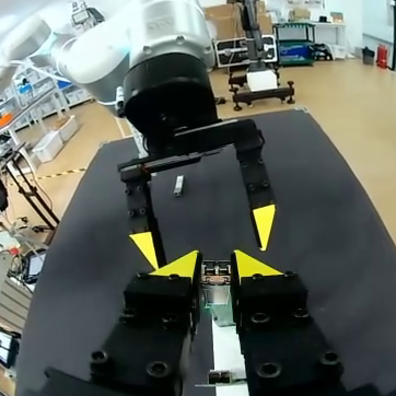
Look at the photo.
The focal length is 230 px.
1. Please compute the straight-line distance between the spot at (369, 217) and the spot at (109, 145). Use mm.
about 747 mm
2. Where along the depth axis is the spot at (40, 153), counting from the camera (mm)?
about 2539 mm
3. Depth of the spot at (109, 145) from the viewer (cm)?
about 71.9 cm
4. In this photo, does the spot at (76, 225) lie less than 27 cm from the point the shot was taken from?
no
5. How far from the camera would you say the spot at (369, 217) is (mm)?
about 325 mm
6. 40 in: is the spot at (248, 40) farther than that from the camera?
yes
